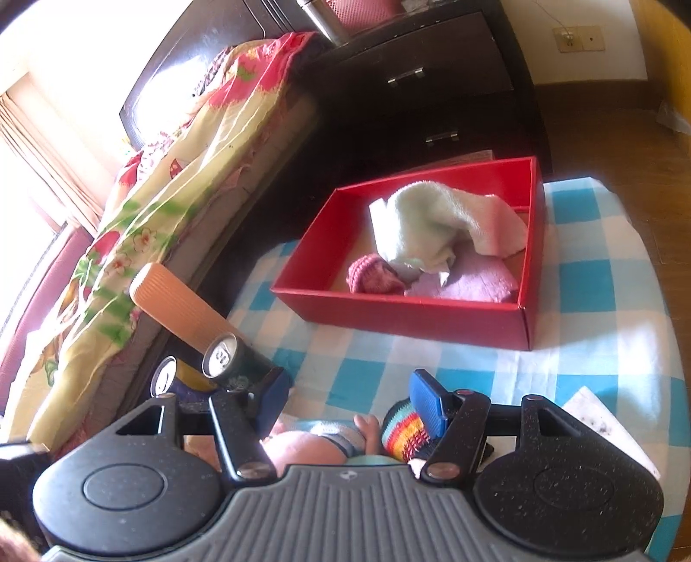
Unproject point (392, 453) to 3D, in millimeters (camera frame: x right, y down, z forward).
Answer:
(33, 113, 219)

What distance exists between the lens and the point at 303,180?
2.385ft

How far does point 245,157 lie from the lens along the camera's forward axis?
59.3 centimetres

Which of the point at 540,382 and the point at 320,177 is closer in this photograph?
the point at 540,382

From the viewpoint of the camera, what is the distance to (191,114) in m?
0.907

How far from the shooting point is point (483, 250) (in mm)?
270

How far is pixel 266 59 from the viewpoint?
27.41 inches

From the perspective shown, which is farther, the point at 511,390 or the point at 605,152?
the point at 605,152

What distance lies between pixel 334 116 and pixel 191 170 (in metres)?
0.403

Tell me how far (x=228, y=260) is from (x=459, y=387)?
18.87 inches

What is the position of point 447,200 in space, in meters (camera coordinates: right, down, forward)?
(0.090, -0.091, 0.274)

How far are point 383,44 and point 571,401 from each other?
735mm

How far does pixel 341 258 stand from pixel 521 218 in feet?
0.807

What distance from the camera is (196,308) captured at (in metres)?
0.362

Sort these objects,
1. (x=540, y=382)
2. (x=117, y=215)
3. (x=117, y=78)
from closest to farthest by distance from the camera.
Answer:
(x=540, y=382) → (x=117, y=215) → (x=117, y=78)

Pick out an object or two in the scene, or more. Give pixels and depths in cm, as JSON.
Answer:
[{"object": "lilac cloth", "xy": [471, 281], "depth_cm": 27.7}, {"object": "pale green towel", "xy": [436, 221], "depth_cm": 29.2}]

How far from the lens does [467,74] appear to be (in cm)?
53.2

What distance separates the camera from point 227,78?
2.590 feet
